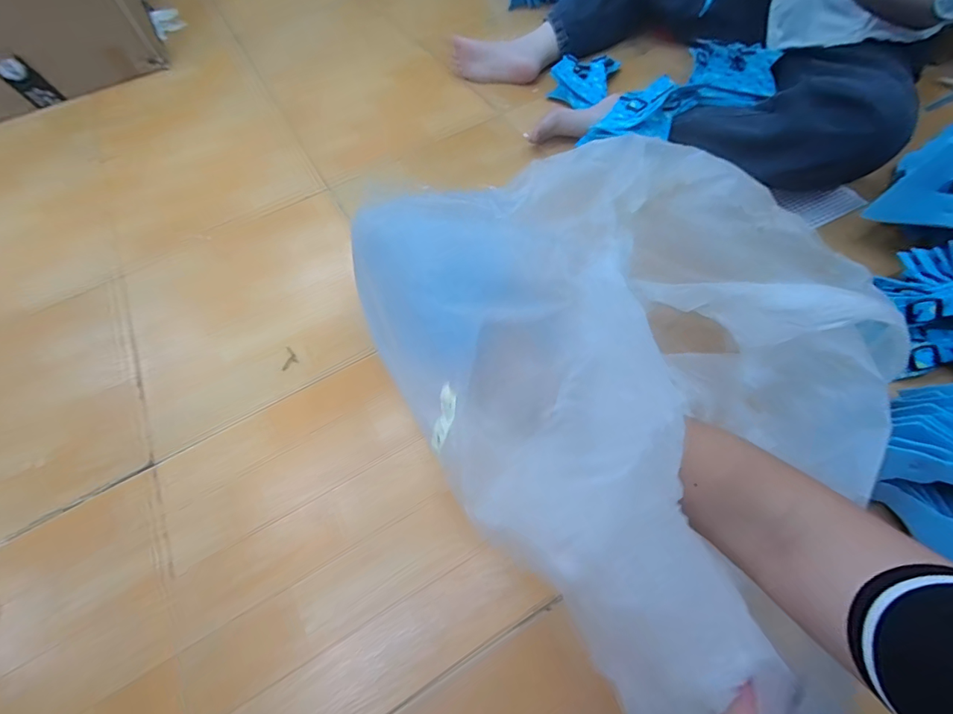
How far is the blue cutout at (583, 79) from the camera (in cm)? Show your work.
Edges: (550, 69), (618, 69)
True size ≈ 14.6 cm
Size in the image = 618 - 550 = 68 px
Focal length ≈ 420 px
Depth = focal length * true size / size in the image = 420 * 14.6 / 68 = 90.2 cm
